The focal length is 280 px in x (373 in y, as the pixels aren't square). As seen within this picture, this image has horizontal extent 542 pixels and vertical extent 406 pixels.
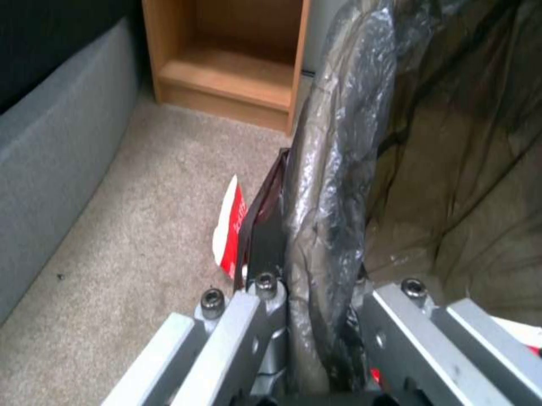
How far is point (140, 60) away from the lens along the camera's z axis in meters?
0.76

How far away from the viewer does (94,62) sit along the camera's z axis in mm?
529

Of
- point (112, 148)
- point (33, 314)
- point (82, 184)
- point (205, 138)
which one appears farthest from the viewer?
point (205, 138)

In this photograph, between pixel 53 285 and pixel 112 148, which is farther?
pixel 112 148

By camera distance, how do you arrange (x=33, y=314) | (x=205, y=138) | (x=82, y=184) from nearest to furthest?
(x=33, y=314)
(x=82, y=184)
(x=205, y=138)

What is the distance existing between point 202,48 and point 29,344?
71.5cm

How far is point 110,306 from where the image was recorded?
1.542 ft

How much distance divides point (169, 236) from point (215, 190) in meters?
0.14

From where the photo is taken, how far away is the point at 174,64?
79.8cm

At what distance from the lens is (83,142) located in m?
0.52

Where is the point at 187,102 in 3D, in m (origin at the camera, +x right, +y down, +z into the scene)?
(-0.242, -0.221, 0.798)

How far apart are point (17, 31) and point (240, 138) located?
456 mm

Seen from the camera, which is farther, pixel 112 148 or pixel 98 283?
pixel 112 148

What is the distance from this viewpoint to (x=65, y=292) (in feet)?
1.53

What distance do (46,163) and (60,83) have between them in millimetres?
109

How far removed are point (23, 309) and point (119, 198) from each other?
21.8 cm

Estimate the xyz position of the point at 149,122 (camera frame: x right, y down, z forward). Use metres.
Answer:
(-0.326, -0.167, 0.742)

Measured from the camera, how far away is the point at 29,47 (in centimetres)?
41.6

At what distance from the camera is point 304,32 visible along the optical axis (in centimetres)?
61.5

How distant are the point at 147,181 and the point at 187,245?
0.559ft

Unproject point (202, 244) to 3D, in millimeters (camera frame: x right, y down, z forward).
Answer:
(-138, 58, 560)

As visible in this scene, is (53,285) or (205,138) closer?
(53,285)

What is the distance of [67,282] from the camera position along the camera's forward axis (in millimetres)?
476
